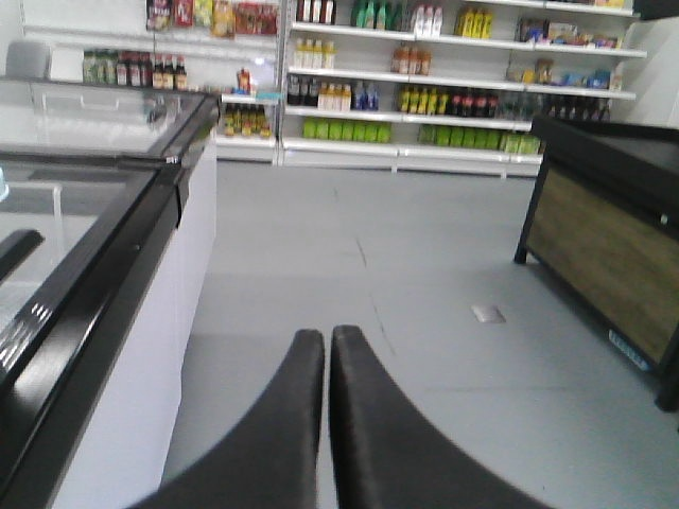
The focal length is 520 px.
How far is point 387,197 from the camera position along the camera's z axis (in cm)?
344.5

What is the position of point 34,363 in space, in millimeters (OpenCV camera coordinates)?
(-230, 104, 413)

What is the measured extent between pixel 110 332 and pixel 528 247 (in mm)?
2398

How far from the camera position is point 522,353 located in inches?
76.78

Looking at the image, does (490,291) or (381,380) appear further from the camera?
(490,291)

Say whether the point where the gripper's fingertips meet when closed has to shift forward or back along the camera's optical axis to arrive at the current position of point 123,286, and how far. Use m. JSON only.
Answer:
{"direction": "forward", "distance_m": 0.436}

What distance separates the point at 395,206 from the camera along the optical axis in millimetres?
3324

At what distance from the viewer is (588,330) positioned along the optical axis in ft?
7.021

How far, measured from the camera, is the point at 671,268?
1705 mm

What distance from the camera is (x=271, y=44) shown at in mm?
3977

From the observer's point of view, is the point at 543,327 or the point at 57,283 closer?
the point at 57,283

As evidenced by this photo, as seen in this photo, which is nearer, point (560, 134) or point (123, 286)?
point (123, 286)

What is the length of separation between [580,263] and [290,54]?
8.664 feet

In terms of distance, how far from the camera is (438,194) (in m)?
3.630

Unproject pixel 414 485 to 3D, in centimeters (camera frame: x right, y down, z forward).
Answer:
(1.0, 3.0, 6.2)

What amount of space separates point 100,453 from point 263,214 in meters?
2.546

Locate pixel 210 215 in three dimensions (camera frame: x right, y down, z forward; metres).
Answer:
(-0.368, -0.049, 1.643)

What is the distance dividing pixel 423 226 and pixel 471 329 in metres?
1.009

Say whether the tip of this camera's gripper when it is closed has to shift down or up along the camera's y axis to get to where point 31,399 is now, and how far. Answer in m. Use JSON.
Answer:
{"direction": "down", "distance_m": 0.090}

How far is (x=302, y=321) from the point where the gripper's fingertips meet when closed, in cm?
195.7

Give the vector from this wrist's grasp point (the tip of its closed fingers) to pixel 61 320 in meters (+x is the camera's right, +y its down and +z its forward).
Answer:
(-0.239, 0.050, 0.350)

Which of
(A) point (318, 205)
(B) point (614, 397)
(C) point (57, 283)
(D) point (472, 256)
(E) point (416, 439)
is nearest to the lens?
(E) point (416, 439)

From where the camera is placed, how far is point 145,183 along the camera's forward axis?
2.724 feet

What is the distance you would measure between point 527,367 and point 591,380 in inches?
8.41

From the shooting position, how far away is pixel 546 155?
2466 millimetres

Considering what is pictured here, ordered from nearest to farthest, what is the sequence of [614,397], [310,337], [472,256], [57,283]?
[310,337]
[57,283]
[614,397]
[472,256]
